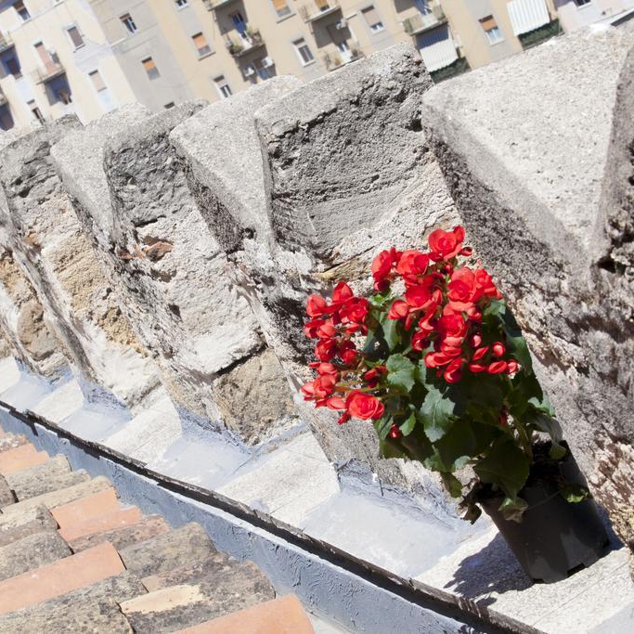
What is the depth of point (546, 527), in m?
2.672
